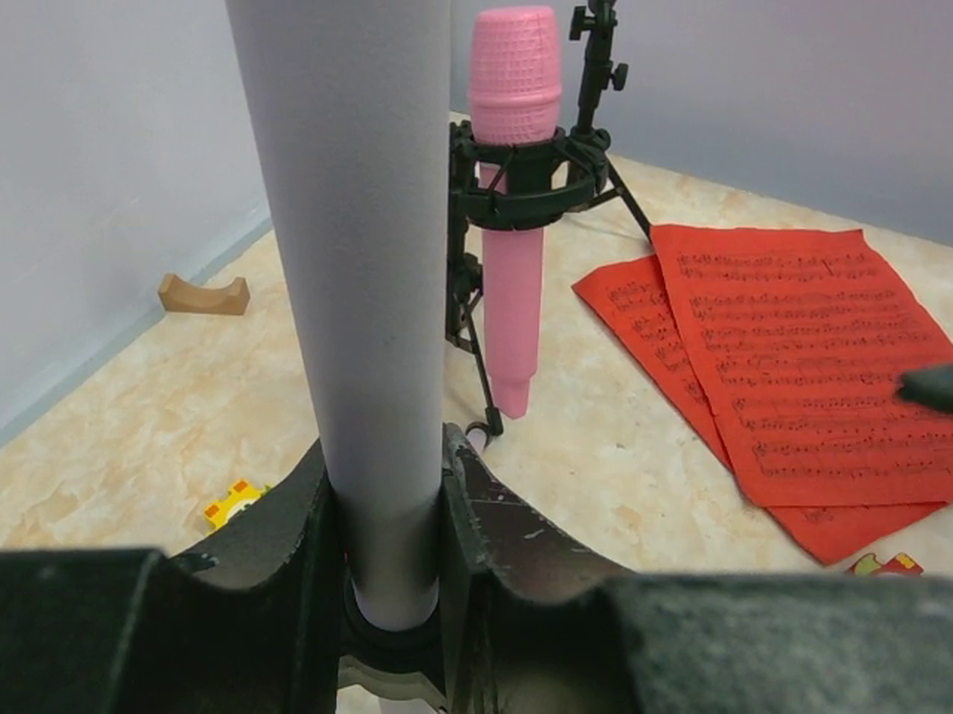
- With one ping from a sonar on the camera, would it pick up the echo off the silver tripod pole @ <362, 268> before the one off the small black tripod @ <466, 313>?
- Yes
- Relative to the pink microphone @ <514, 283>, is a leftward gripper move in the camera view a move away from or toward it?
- Away from
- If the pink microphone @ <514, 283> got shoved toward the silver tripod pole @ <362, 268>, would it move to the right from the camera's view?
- No
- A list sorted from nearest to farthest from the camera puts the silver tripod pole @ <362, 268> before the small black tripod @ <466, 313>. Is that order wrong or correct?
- Correct
